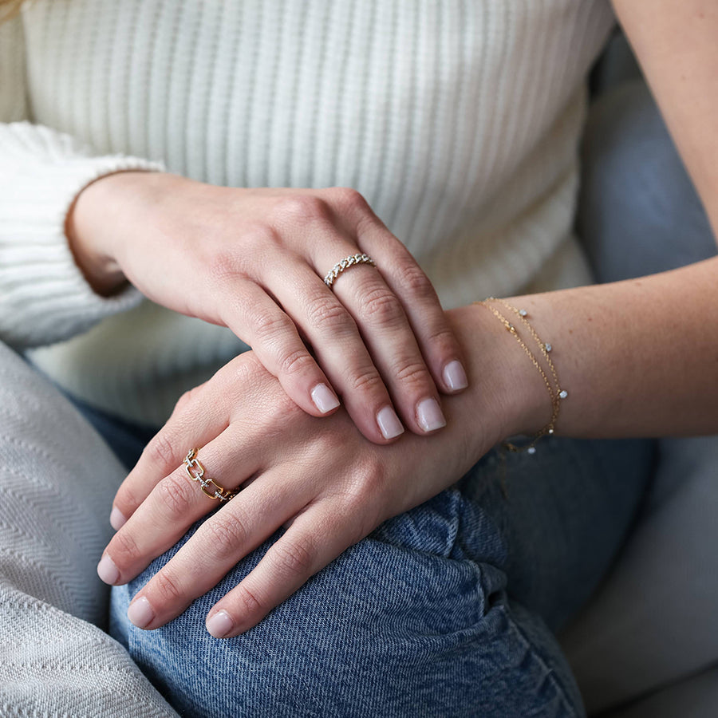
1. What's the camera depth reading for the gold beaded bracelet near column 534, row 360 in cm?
35.9 centimetres.
